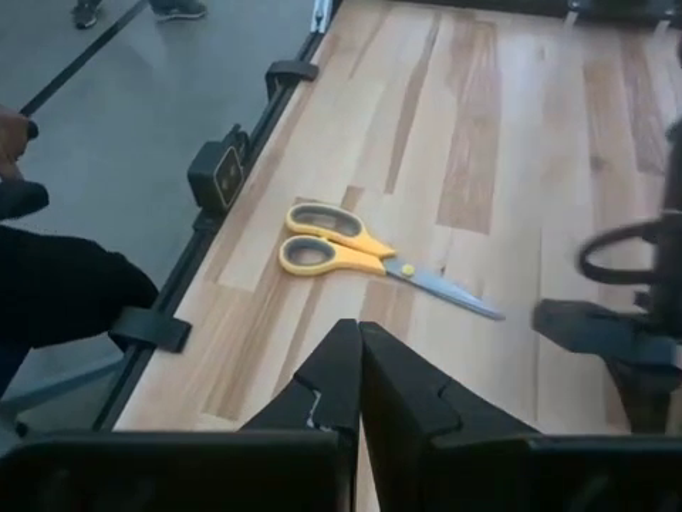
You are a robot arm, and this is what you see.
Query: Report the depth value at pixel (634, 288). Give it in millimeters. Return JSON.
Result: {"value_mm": 378}
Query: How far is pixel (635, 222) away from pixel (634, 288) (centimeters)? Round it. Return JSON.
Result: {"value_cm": 7}
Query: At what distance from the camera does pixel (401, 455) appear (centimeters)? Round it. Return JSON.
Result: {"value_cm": 7}
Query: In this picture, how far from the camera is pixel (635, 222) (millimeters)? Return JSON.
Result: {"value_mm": 420}
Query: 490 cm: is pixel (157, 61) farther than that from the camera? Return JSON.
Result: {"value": false}
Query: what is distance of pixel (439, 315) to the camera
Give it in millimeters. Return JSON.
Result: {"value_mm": 362}
